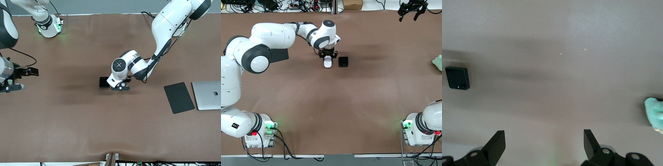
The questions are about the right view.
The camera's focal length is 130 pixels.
[INFO] lateral move to align with the green plush toy located at (654, 114): 34.6 centimetres right
